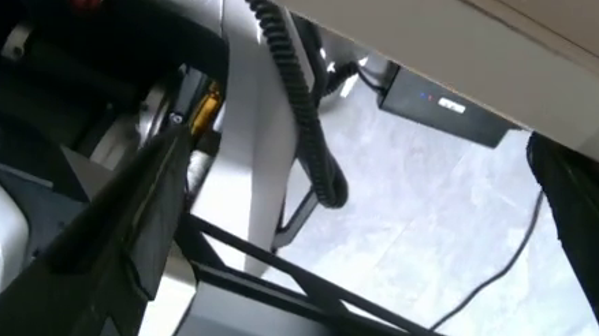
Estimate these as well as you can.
**What's the camera depth reading for pixel <283, 160>, in cm? Round it. Reply in plain English.**
From where the picture was taken, pixel <283, 160> is about 46 cm away.

**Give an estimate of the distance between pixel <283, 160> and pixel <238, 201>. Answer in cm. Round it. Reply in plain English.**
Between pixel <283, 160> and pixel <238, 201>, the distance is 6 cm.

**pixel <214, 275> or pixel <255, 107> nearer to camera
Reply in plain English.**
Of pixel <255, 107> and pixel <214, 275>, the one nearer the lens is pixel <214, 275>.

**Please tell me the depth of pixel <211, 264> as seen from the camera. Answer in cm. Round it. Reply in plain English.**
In this image, the depth of pixel <211, 264> is roughly 29 cm.

**Is pixel <238, 201> further back in the scene than pixel <235, 275>?**
yes

**Estimate the true distance between pixel <255, 107> and pixel <307, 312>. Answer in cm. Round it. Reply in plain English.**
The 3D distance between pixel <255, 107> and pixel <307, 312> comes to 20 cm.

